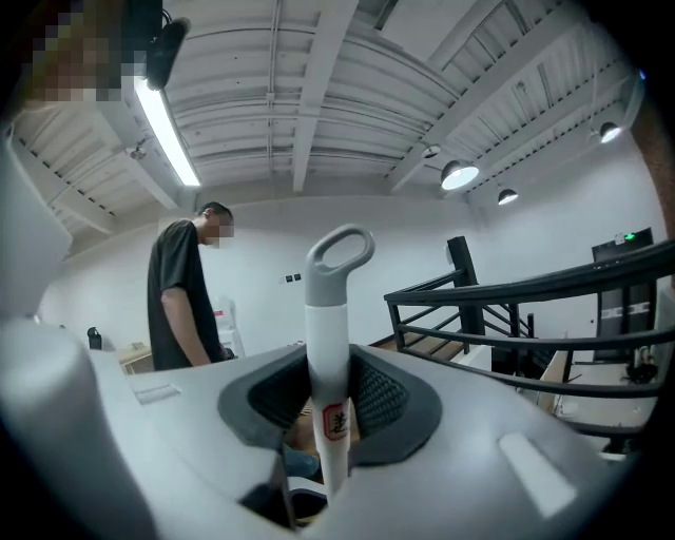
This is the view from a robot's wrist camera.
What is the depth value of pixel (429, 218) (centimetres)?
327

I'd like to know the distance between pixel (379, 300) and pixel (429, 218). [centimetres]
232

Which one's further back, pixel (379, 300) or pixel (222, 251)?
pixel (379, 300)

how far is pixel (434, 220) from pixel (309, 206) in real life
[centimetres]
287

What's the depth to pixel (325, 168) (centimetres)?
244

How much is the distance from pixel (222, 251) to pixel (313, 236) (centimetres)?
139

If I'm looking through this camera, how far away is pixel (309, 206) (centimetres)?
249

